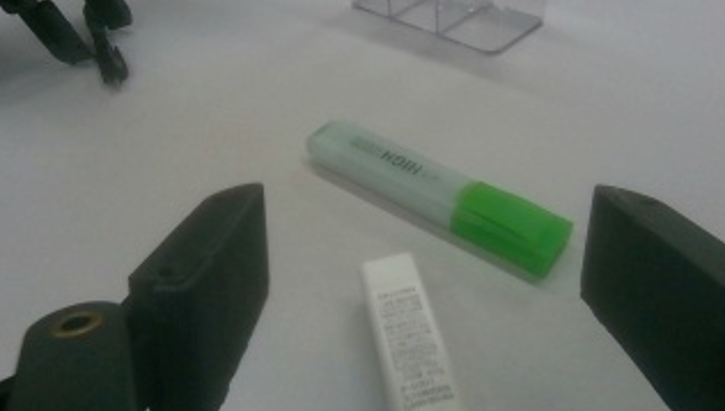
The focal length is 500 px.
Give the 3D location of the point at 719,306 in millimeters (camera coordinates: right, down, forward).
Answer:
(48, 14, 66)

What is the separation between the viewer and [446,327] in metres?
0.171

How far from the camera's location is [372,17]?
13.29 inches

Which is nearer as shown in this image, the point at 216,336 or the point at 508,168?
the point at 216,336

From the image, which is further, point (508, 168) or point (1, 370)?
point (508, 168)

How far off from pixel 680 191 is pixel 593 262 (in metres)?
0.137

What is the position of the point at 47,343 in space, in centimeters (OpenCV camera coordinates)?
(-3.9, 1.7, 6.3)

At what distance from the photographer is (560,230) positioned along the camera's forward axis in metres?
0.176

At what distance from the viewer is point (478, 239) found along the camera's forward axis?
187 mm

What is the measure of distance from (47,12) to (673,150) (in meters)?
0.351

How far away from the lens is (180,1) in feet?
1.272

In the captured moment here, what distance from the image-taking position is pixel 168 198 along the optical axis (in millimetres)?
233

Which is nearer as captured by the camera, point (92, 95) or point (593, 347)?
point (593, 347)

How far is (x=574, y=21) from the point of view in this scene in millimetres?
307

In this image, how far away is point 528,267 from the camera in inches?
6.98

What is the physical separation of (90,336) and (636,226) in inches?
3.30

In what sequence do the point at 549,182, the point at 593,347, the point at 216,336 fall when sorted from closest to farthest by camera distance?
1. the point at 216,336
2. the point at 593,347
3. the point at 549,182

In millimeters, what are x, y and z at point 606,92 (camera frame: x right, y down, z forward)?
(128, -59, 253)

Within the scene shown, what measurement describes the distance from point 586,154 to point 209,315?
7.82 inches

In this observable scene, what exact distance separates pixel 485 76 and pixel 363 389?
0.610 ft

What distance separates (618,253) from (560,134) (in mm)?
160

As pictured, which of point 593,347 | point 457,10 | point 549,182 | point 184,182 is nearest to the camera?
point 593,347

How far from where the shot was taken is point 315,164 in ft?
0.779
